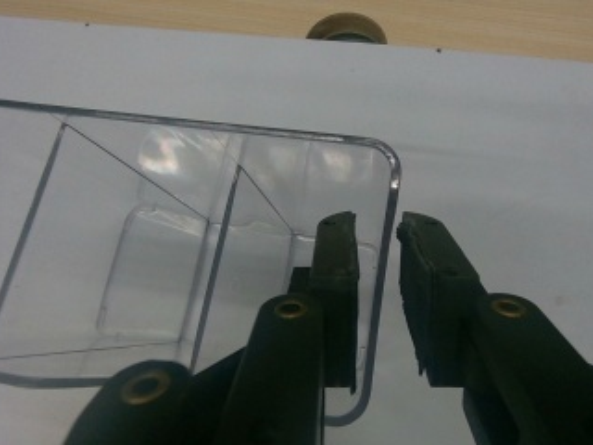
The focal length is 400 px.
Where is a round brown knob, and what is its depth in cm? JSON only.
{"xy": [349, 28], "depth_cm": 23.6}
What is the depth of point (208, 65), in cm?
21.5
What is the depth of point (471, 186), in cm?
18.6
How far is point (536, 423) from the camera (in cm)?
4.9
